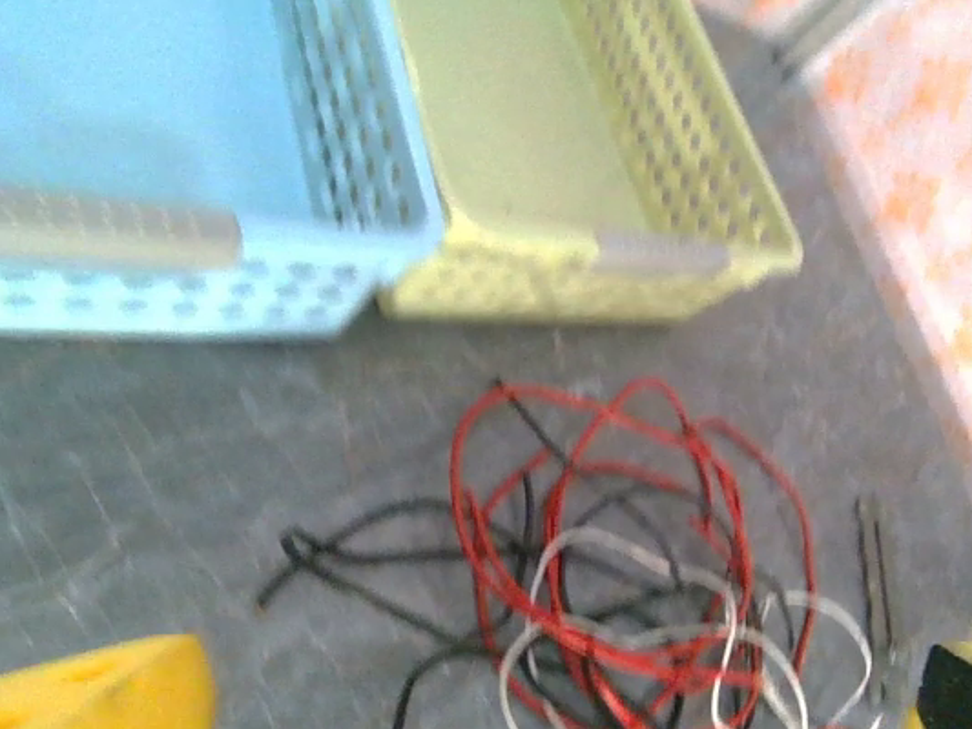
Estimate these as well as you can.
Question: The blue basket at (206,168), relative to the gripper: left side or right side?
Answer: Left

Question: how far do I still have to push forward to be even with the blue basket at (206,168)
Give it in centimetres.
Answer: ~22.7 cm

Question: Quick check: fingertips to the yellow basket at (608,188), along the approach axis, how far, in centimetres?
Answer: ~38.0 cm

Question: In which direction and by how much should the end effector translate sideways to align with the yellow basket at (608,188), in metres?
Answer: Right 0.024 m

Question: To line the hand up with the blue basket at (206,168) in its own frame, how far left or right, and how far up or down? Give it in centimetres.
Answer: Left 14.4 cm, then up 3.8 cm

